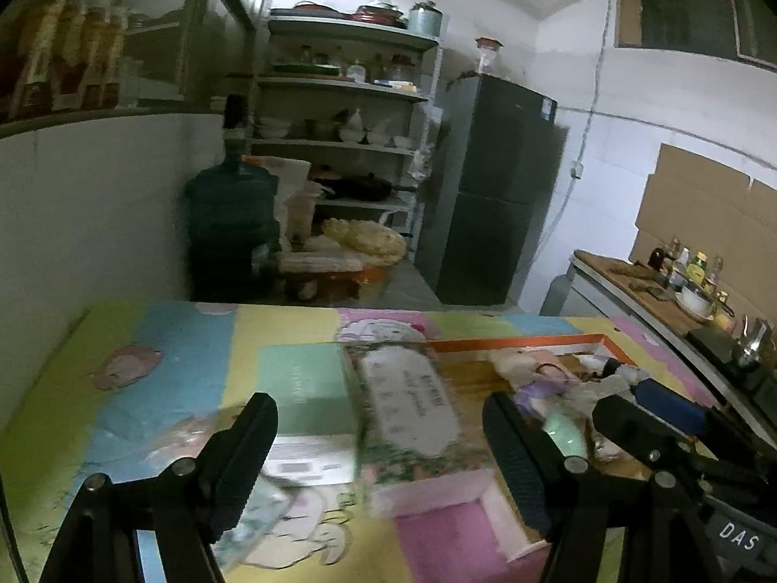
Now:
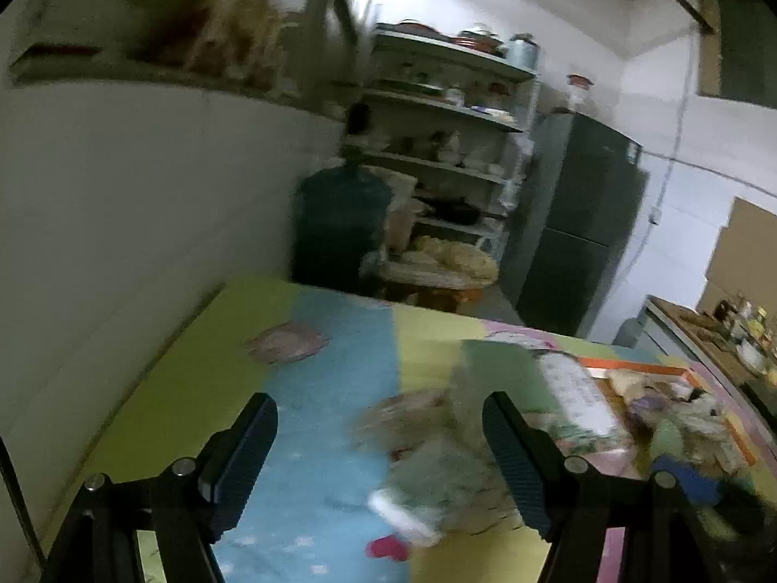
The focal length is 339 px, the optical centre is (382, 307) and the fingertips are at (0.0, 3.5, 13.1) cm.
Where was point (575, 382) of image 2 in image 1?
[409, 384]
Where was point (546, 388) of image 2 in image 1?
[365, 396]
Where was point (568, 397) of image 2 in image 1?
[391, 406]
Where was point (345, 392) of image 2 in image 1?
[169, 413]
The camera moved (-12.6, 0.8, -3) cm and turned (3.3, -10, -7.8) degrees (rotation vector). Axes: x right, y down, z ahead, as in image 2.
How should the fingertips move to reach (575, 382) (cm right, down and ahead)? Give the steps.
Match in image 1: (409, 384)
Lens distortion: too large to triangulate
Estimated depth ≈ 27.2 cm
Right of the camera ≈ 18.0 cm
Down from the camera ≈ 7.0 cm
From the fingertips = (right, down, depth) - fingertips = (18.0, 7.0, 27.2) - (0.0, 3.5, 13.1) = (18.0, 3.5, 14.1) cm
Is that point where the fingertips would close? no
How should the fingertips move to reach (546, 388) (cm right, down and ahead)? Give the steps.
Match in image 1: (365, 396)
Lens distortion: too large to triangulate
Estimated depth ≈ 24.8 cm
Right of the camera ≈ 13.4 cm
Down from the camera ≈ 6.7 cm
From the fingertips = (right, down, depth) - fingertips = (13.4, 6.7, 24.8) - (0.0, 3.5, 13.1) = (13.4, 3.2, 11.7) cm
Is that point where the fingertips would close? no
